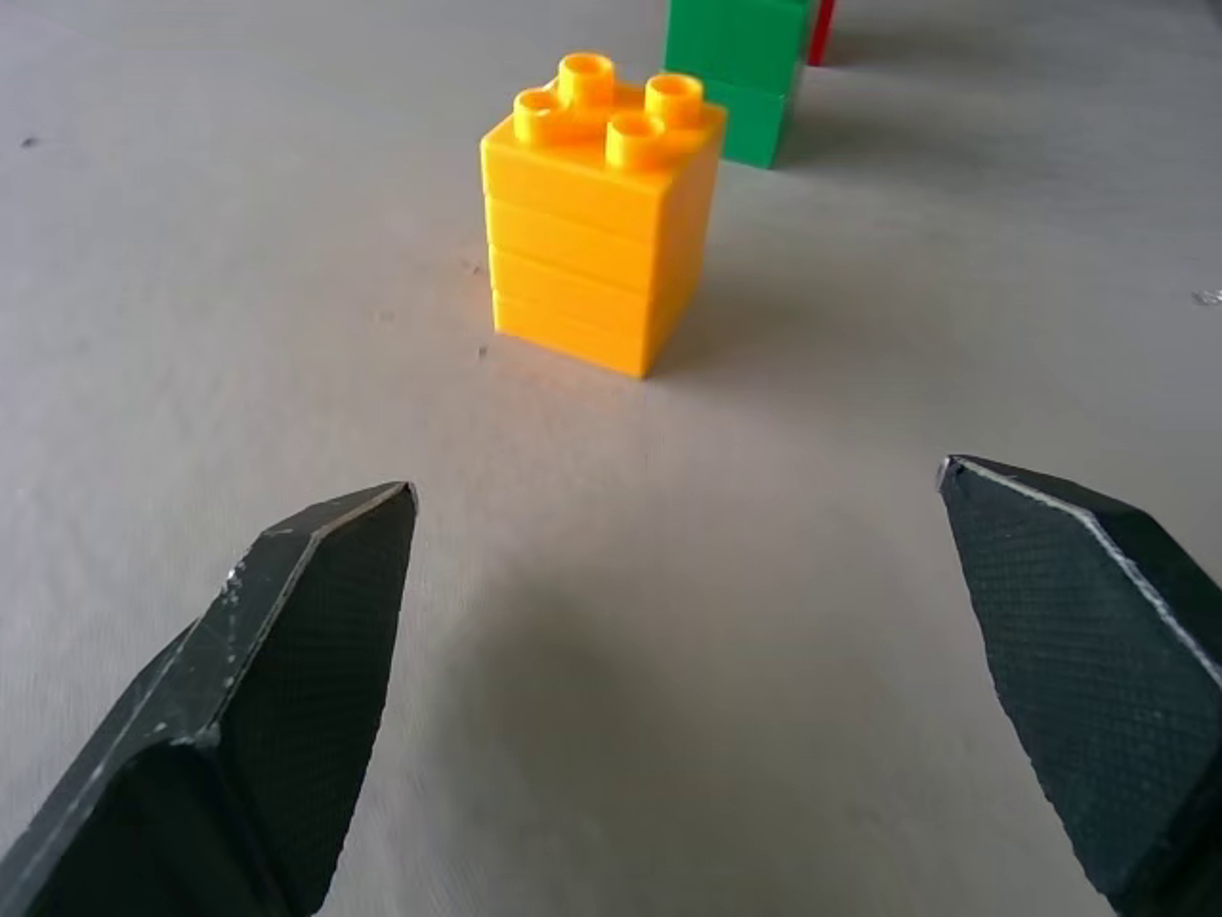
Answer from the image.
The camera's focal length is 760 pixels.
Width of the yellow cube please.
1.6 inches.
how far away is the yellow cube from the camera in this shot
4.9 inches.
